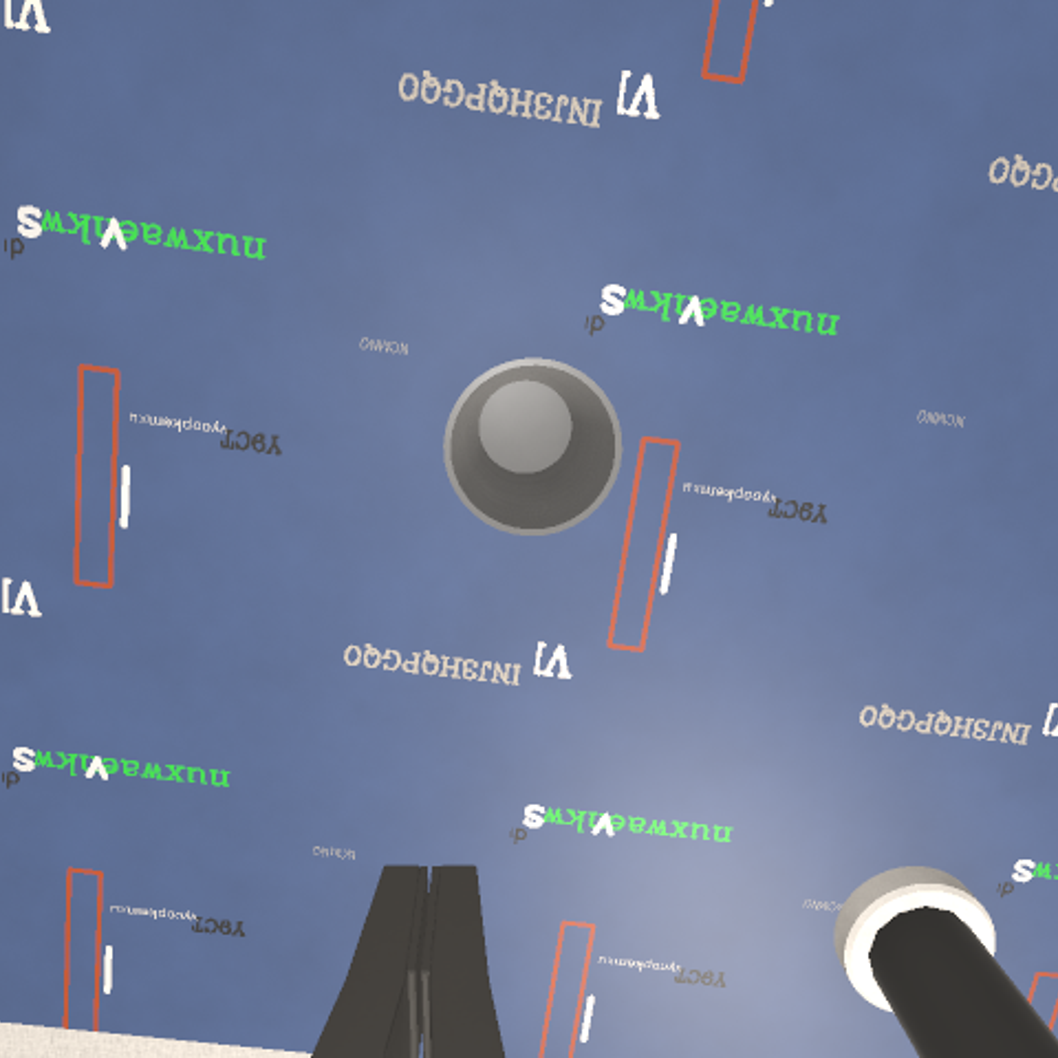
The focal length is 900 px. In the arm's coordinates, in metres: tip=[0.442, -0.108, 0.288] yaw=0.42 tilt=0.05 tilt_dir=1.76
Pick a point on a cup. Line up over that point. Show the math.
Cup: at (532, 446)
Going straight down, the gripper lands at: (472, 479)
Gap right in the picture ≈ 0.032 m
Gap up in the picture ≈ 0.018 m
Picture right, in the arm's axes = (cos(yaw), sin(yaw)) = (cos(0.42), sin(0.42)) = (0.913, 0.408)
Picture up, in the arm's axes = (-sin(yaw), cos(yaw)) = (-0.408, 0.913)
Move = gap right · picture right + gap up · picture up = 0.032 · (0.913, 0.408) + 0.018 · (-0.408, 0.913) = (0.022, 0.029) m
New position = tip + move = (0.442, -0.108) + (0.022, 0.029) = (0.464, -0.079) m
Distance to move = √(0.022² + 0.029²) = 0.036 m
Lined up already (within 0.02 m)? 0.036 ≥ 0.02, so no
